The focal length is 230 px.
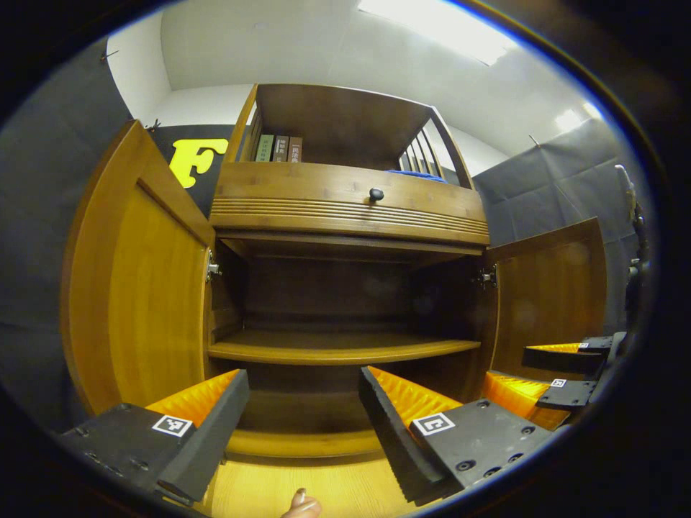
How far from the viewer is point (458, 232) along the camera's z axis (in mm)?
426

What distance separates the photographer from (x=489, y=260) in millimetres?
427

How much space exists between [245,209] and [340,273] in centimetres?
40.8

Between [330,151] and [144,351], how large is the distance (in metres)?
0.949

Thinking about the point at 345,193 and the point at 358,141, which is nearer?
the point at 345,193

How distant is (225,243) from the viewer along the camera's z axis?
1.288 ft

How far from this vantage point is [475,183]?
48.45 inches

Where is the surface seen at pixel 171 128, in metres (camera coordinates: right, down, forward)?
(-0.803, -0.754, 0.709)

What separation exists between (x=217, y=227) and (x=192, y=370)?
0.837 ft

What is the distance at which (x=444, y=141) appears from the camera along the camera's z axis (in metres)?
0.579

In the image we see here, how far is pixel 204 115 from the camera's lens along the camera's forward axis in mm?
833

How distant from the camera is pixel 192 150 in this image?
729 millimetres

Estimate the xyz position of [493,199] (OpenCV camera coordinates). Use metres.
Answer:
(0.875, -0.379, 1.094)

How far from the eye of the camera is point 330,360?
334mm

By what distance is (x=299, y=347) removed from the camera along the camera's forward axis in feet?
1.335

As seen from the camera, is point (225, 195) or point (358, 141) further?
point (358, 141)

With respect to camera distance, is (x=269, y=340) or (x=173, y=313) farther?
(x=269, y=340)

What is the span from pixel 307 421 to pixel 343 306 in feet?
1.307

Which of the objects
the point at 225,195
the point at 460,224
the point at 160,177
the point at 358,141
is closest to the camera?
the point at 160,177

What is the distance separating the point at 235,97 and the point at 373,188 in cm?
129.4

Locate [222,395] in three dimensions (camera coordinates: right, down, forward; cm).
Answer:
(-6.7, 9.1, 9.7)

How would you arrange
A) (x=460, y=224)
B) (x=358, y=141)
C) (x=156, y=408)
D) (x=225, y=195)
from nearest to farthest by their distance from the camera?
(x=156, y=408) → (x=225, y=195) → (x=460, y=224) → (x=358, y=141)

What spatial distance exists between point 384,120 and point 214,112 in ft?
3.032
